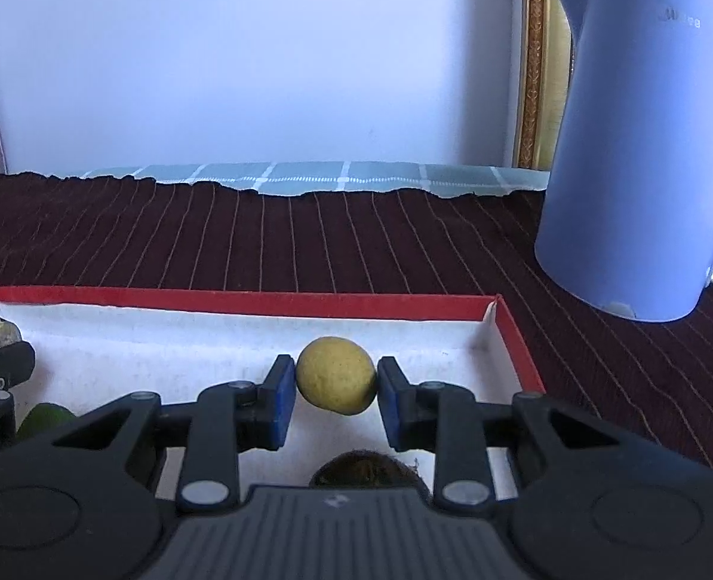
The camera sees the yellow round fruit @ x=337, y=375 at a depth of 132 millimeters.
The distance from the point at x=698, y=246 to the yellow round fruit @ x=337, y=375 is 271 millimeters.
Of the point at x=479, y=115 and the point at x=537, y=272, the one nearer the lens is the point at x=537, y=272.
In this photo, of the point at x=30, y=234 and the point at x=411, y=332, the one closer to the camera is the point at x=411, y=332.
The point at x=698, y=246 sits 240 millimeters from the camera.
